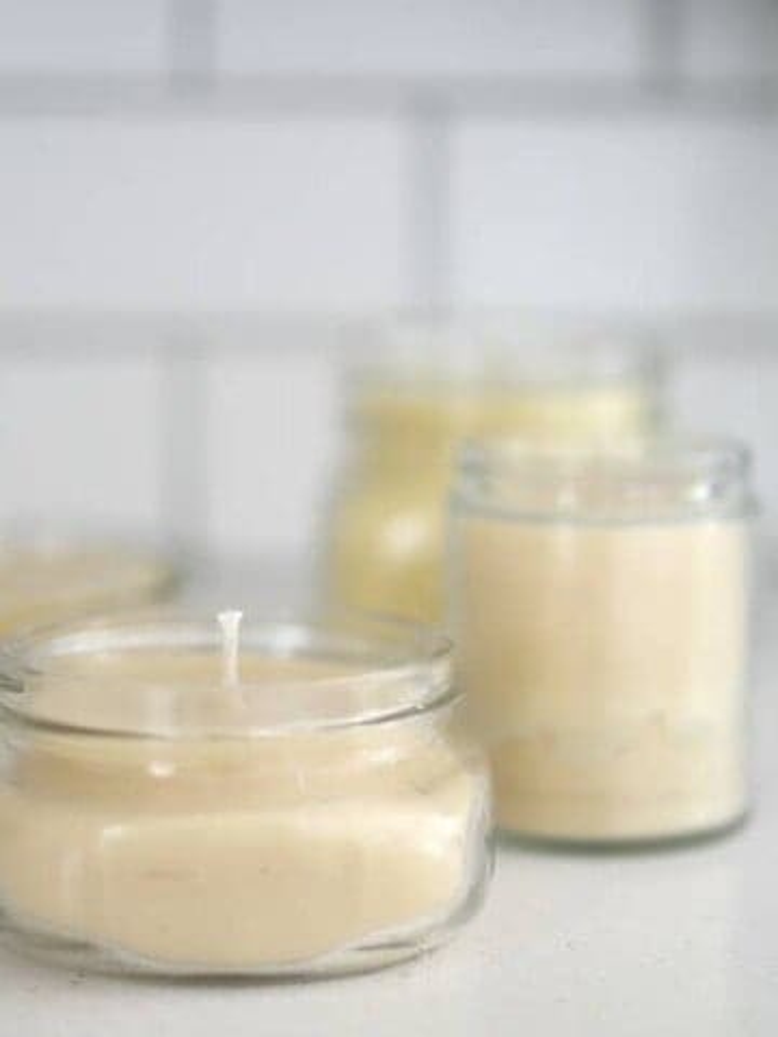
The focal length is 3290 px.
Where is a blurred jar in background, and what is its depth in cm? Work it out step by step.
Location: (446, 413)
Edges: (325, 560), (614, 335)
Size in the image = √((614 - 325)² + (560 - 335)²) = 366 px
Physical size ≈ 9.5 cm
Distance = focal length × physical size / size in the image = 3290 × 9.5 / 366 = 85.4 cm
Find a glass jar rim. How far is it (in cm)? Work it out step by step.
Location: (608, 478)
Edges: (457, 478), (748, 478)
Size in the image = 748 - 457 = 291 px
Physical size ≈ 6.1 cm
Distance = focal length × physical size / size in the image = 3290 × 6.1 / 291 = 69.0 cm
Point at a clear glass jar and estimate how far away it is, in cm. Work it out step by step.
Location: (608, 636)
Edges: (586, 454), (629, 839)
Size in the image = √((629 - 586)² + (839 - 454)²) = 387 px
Physical size ≈ 7.9 cm
Distance = focal length × physical size / size in the image = 3290 × 7.9 / 387 = 67.2 cm
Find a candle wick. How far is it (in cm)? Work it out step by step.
Location: (230, 647)
Edges: (230, 612), (232, 685)
Size in the image = √((232 - 230)² + (685 - 612)²) = 73 px
Physical size ≈ 1.4 cm
Distance = focal length × physical size / size in the image = 3290 × 1.4 / 73 = 63.1 cm
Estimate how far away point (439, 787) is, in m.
0.609
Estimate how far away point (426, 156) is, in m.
1.010
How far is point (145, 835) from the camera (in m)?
0.586
